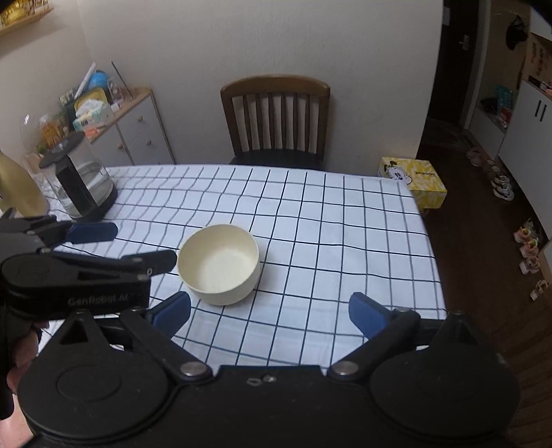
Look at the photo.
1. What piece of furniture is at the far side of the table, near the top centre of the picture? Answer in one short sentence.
It is a wooden chair with a slatted back.
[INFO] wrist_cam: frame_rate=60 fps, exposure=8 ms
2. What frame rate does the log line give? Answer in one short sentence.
The log line gives a frame rate of 60 fps.
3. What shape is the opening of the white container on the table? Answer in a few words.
Round, like a circle.
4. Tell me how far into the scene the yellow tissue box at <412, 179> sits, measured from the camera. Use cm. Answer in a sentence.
I'd say 101.6 cm.
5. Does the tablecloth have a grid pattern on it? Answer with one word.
Yes
